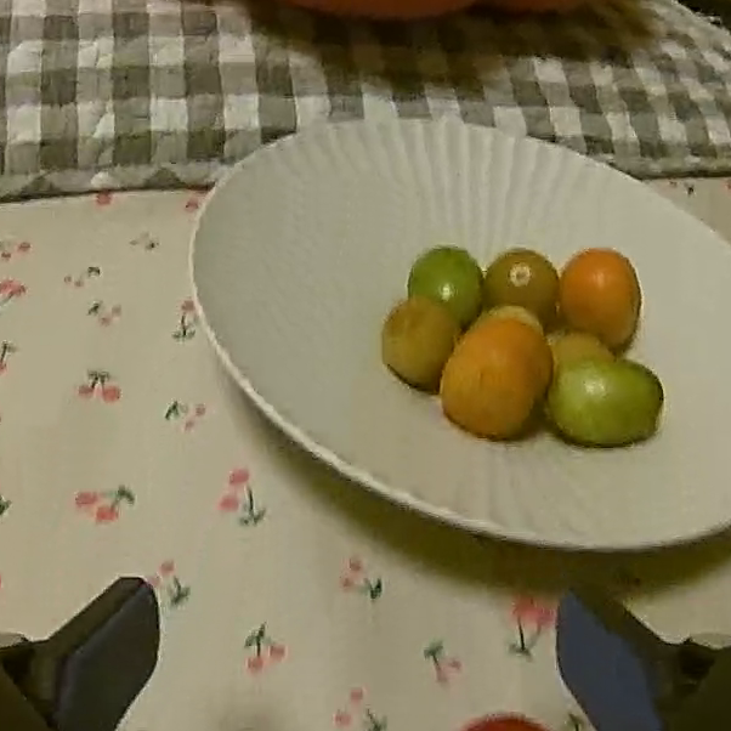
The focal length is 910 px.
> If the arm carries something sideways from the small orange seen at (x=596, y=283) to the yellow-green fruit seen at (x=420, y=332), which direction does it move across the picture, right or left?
left
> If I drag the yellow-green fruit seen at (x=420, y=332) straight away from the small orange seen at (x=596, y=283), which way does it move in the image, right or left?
left
